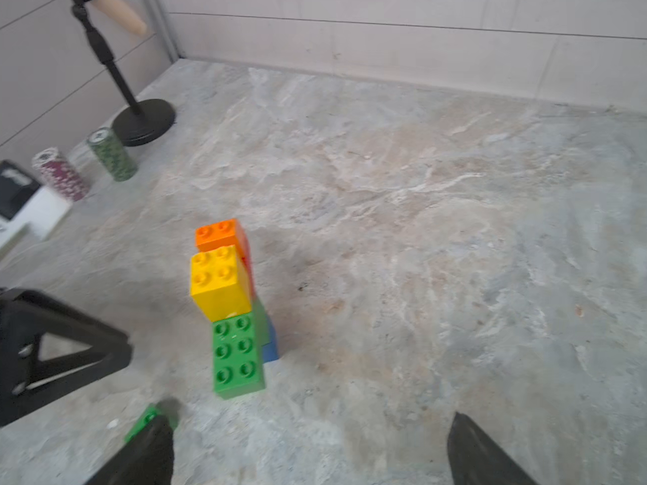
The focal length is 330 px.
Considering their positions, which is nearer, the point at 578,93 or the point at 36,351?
the point at 36,351

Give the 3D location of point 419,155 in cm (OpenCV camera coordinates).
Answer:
(13.2, -11.2, 47.4)

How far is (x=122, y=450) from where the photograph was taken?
3.02 inches

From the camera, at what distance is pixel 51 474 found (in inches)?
11.52

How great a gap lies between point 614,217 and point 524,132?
0.153 metres

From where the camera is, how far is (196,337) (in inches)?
13.93

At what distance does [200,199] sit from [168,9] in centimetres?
51.2

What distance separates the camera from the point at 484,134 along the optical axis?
48.2cm

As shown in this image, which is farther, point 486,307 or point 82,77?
point 82,77

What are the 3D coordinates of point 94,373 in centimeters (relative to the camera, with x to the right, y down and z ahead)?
(-16.8, 8.9, 23.6)

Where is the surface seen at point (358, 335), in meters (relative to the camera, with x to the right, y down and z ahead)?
(0.033, 0.086, 0.337)

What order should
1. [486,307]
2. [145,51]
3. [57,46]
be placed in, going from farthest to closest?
[145,51], [57,46], [486,307]

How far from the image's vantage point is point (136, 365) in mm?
343

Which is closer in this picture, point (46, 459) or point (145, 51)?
point (46, 459)

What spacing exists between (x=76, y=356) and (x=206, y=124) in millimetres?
441

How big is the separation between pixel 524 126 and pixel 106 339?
548 mm

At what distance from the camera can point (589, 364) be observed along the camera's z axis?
0.988 feet

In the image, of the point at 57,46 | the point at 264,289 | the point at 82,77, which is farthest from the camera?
the point at 82,77

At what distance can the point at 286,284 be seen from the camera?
37.9 cm

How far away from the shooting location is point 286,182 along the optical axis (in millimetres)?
475

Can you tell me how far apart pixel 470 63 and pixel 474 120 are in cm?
9.4

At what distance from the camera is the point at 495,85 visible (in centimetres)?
52.7

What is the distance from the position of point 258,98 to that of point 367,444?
0.548m
